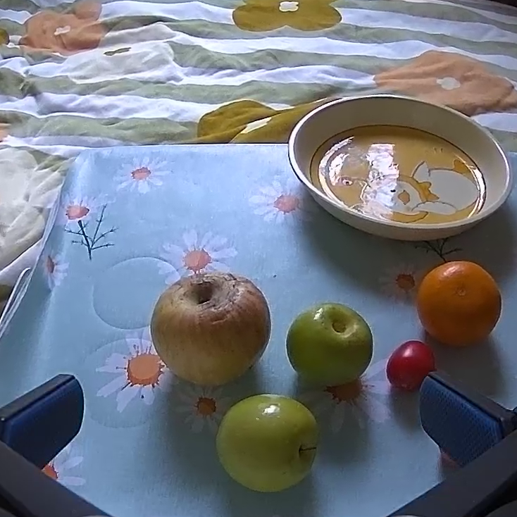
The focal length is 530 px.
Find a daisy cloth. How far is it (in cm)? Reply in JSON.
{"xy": [188, 208], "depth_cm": 46.0}
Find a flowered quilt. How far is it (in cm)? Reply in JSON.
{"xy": [48, 66], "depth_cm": 109.9}
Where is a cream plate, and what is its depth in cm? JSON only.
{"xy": [399, 122], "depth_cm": 51.5}
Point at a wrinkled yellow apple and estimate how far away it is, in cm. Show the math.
Location: (210, 327)
Opposite edges: (163, 362), (259, 289)
Span in pixels = sqrt((259 - 163)^2 + (362 - 289)^2) = 121 px
Real span ≈ 7.2 cm
Depth = focal length * real span / span in pixels = 530 * 7.2 / 121 = 31.5 cm
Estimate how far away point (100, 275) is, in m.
0.409
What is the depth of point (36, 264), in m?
0.375
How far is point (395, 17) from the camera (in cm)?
116.2
